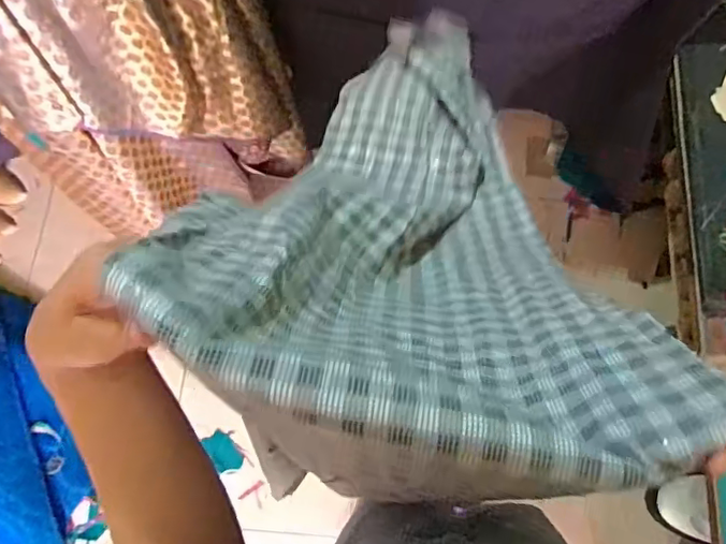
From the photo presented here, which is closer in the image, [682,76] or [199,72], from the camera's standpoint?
[682,76]

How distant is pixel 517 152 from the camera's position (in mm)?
1459

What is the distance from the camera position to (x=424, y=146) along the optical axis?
685 millimetres

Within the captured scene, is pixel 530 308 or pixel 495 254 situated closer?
pixel 530 308

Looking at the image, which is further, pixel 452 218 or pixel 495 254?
pixel 452 218

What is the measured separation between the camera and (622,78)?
3.136 feet

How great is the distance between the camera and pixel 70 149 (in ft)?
3.197

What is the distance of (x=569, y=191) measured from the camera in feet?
4.654

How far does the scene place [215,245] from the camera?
0.380 meters

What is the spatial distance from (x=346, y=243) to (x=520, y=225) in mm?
183

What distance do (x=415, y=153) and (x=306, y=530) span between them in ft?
2.956

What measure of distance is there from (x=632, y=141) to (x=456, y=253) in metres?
0.600

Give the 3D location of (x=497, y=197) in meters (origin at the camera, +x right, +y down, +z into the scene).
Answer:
(0.141, -0.077, 0.628)

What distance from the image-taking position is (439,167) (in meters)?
0.671

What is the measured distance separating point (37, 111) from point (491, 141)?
60.2cm

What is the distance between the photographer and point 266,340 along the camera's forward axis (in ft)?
1.052

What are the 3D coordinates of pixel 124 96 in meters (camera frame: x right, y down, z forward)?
(-0.332, -0.248, 0.928)

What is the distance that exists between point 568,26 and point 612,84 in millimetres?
116

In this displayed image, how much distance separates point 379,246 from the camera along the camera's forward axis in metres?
0.537

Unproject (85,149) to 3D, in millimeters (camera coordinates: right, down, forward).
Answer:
(-406, -180, 977)

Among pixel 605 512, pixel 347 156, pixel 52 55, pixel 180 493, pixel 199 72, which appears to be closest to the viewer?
pixel 180 493

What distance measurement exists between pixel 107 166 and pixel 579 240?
38.95 inches

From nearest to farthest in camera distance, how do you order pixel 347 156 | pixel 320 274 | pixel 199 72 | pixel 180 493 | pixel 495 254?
pixel 180 493 → pixel 320 274 → pixel 495 254 → pixel 347 156 → pixel 199 72
